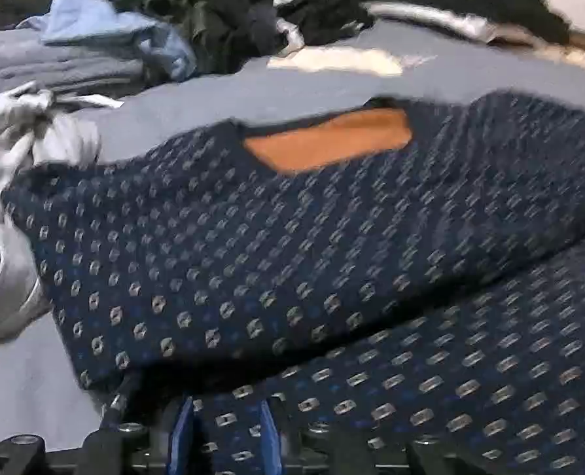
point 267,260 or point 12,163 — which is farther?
point 12,163

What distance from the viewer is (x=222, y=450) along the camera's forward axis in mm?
138

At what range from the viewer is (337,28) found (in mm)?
868

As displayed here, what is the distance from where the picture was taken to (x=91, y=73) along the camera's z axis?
20.64 inches

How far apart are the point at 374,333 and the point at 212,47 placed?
53.8cm

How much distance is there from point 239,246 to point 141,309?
6.1 centimetres

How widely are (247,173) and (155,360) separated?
16.4 cm

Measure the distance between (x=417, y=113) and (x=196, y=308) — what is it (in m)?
0.299

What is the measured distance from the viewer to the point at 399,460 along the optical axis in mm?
90

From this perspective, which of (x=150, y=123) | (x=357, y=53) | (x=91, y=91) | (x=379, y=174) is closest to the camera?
(x=379, y=174)

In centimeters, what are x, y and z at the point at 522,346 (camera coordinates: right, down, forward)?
(8.7, 3.8, 16.6)

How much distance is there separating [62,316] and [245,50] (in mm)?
591

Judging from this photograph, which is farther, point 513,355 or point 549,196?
point 549,196

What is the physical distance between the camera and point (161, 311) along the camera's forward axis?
0.167 meters

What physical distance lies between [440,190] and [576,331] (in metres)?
0.125

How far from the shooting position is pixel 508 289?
0.198 m

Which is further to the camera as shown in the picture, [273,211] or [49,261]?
[273,211]

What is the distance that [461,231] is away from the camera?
23.4cm

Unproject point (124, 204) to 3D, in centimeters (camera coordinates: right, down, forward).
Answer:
(-8.2, -1.7, 23.1)

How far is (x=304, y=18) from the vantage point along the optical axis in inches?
31.68

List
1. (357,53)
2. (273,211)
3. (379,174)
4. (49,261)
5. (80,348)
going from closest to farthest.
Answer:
(80,348), (49,261), (273,211), (379,174), (357,53)

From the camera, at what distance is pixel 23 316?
0.636 ft

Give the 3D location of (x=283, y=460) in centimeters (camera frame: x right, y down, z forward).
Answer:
(-0.1, 4.5, 9.3)
